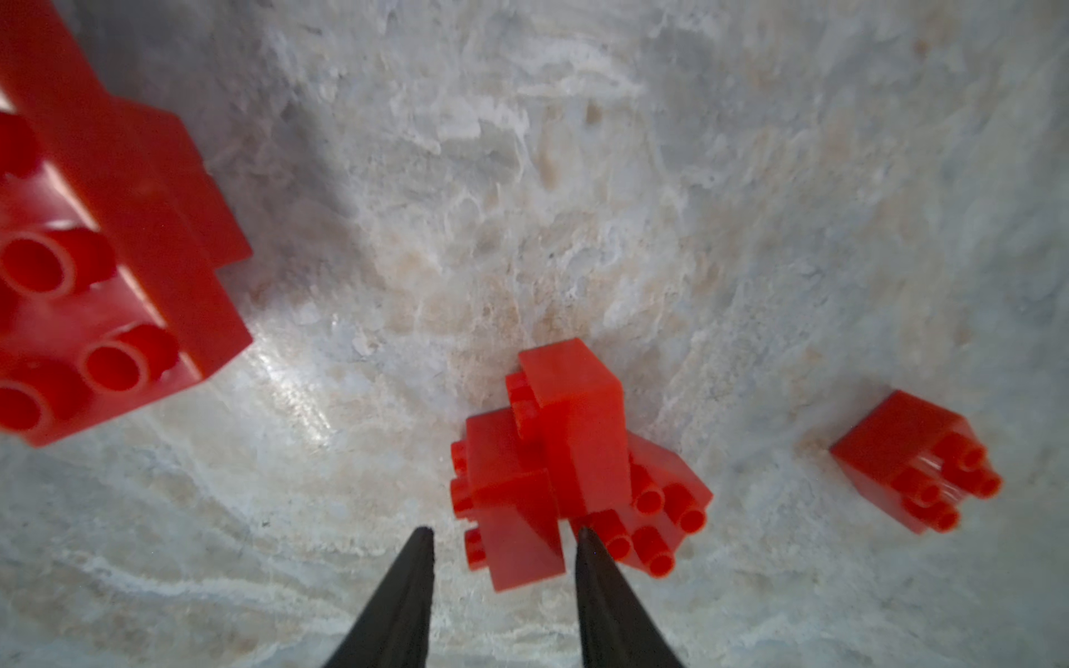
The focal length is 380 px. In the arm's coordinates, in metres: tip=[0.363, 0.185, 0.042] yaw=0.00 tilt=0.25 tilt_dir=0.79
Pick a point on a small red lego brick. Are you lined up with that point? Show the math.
Small red lego brick: pixel (565, 395)
Going straight down, the gripper lands at: (514, 548)
Gap right in the image ≈ 0.011 m
Gap up in the image ≈ 0.040 m
Image right, in the arm's axes = (cos(yaw), sin(yaw)) = (cos(0.00), sin(0.00)) = (1.000, 0.000)
Image up, in the arm's axes = (-sin(yaw), cos(yaw)) = (0.000, 1.000)
Move = gap right · image right + gap up · image up = 0.011 · (1.000, 0.000) + 0.040 · (0.000, 1.000) = (0.011, 0.040) m
Target = tip + move = (0.363, 0.185) + (0.011, 0.040) = (0.374, 0.225) m
Length of the move = √(0.011² + 0.040²) = 0.041 m
Lined up (within 0.02 m)? 0.041 ≥ 0.02, so no
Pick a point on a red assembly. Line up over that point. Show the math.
Red assembly: pixel (551, 460)
Going straight down, the gripper lands at: (514, 548)
Gap right in the image ≈ 0.009 m
Gap up in the image ≈ 0.024 m
Image right, in the arm's axes = (cos(yaw), sin(yaw)) = (cos(0.00), sin(0.00)) = (1.000, 0.000)
Image up, in the arm's axes = (-sin(yaw), cos(yaw)) = (0.000, 1.000)
Move = gap right · image right + gap up · image up = 0.009 · (1.000, 0.000) + 0.024 · (0.000, 1.000) = (0.009, 0.024) m
Target = tip + move = (0.363, 0.185) + (0.009, 0.024) = (0.372, 0.209) m
Length of the move = √(0.009² + 0.024²) = 0.026 m
Already lined up (within 0.02 m)? 0.026 ≥ 0.02, so no
